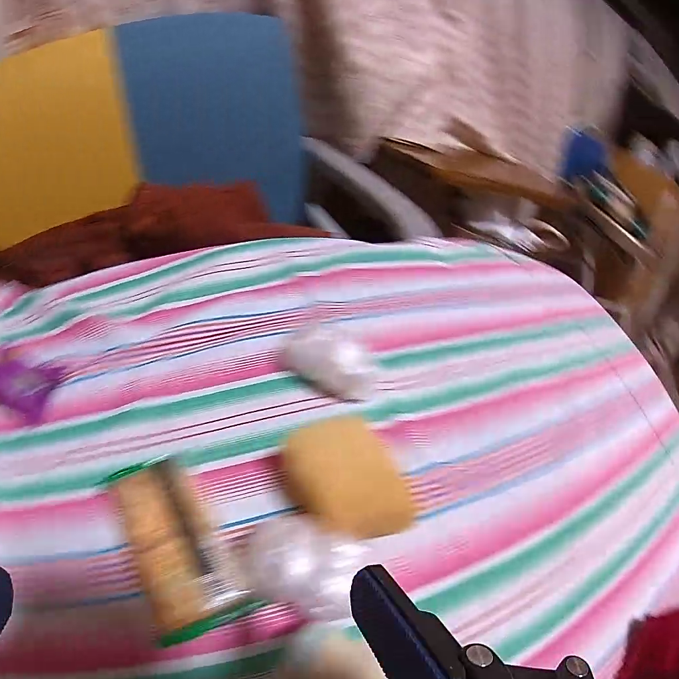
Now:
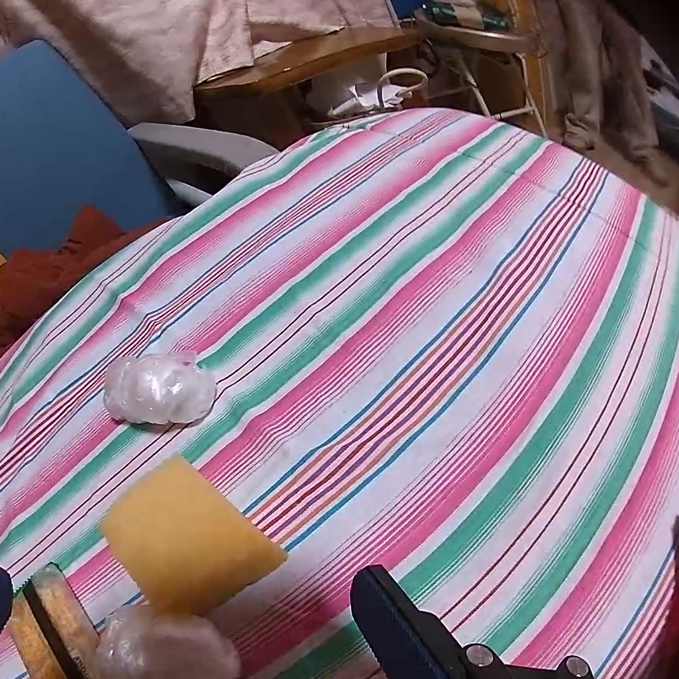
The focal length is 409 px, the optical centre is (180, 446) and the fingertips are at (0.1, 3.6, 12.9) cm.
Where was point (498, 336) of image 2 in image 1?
[566, 456]
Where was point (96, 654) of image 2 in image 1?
[243, 550]
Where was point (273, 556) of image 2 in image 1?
[407, 521]
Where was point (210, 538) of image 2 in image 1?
[385, 485]
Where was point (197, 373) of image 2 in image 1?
[373, 367]
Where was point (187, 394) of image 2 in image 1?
[364, 378]
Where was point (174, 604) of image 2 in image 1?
[345, 525]
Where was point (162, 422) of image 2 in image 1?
[333, 387]
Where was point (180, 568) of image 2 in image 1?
[357, 499]
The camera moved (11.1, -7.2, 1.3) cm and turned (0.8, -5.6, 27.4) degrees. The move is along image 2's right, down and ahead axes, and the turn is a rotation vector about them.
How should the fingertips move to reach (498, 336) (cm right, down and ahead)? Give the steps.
In image 1: (566, 456)
Lens distortion: too large to triangulate
Depth: about 16.9 cm
Right of the camera: about 17.6 cm
Down from the camera: about -6.1 cm
Offset = (right, down, depth) - fingertips = (17.6, -6.1, 16.9) - (0.1, 3.6, 12.9) = (17.5, -9.7, 4.0) cm
Between the fingers? no
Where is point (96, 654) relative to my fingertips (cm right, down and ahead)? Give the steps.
In image 1: (243, 550)
Lens distortion: noticeable, but triangulation still works here
With the camera's turn undone = (243, 550) rotated by (-0.8, 5.6, -27.4) degrees = (327, 507)
Shift in x = 327 - 96 = 231 px
Pixels from centre = 327 - 180 = 147 px
Depth = (focal length * move right - pixels from centre * move ahead) / shift = (409 * 11.1 - 147 * 1.3) / 231 = (4539.9 - 191.1) / 231 = 4348.8 / 231 = 18.8 cm
Right of the camera: about -4.3 cm
Down from the camera: about 10.8 cm
Offset = (right, down, depth) - fingertips = (-4.3, 10.8, 18.8) - (0.1, 3.6, 12.9) = (-4.4, 7.2, 5.9) cm
Between the fingers? no
